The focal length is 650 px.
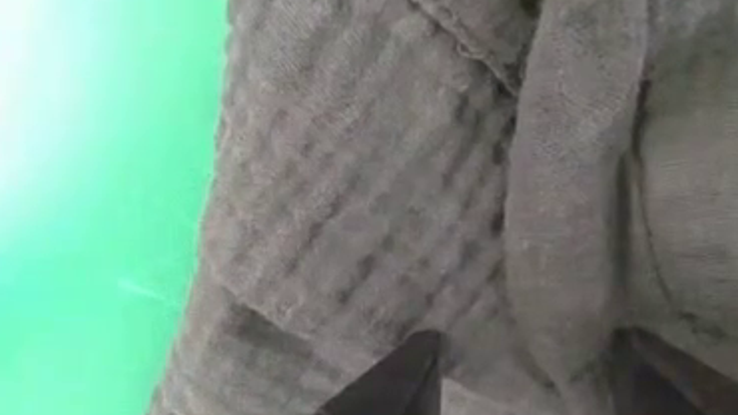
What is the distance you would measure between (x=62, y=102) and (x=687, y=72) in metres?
0.11

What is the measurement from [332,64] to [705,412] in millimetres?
73

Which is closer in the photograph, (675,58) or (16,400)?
(675,58)

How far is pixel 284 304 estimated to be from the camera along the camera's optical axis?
116 millimetres

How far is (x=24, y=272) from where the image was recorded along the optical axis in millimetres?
153

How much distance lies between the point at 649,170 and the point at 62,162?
0.368 ft

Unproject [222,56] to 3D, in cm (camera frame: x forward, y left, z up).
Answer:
(12.3, 2.5, 2.6)

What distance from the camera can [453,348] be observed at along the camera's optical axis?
11.4 cm

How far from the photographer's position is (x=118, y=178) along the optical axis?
13.8cm

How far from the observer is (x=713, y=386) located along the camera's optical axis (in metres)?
0.07

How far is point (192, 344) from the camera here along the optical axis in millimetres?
129

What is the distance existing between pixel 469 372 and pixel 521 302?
0.02m

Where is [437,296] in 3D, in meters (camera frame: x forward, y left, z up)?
(0.112, -0.012, -0.016)

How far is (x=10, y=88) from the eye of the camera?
13.6cm

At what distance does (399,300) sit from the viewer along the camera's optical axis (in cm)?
11.3

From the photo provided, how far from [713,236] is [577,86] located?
0.106ft

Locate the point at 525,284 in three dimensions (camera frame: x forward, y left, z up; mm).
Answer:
(105, -26, -13)

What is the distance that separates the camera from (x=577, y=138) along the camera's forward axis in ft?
0.32

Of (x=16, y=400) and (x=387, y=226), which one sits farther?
(x=16, y=400)

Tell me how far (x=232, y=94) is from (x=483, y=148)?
43 millimetres
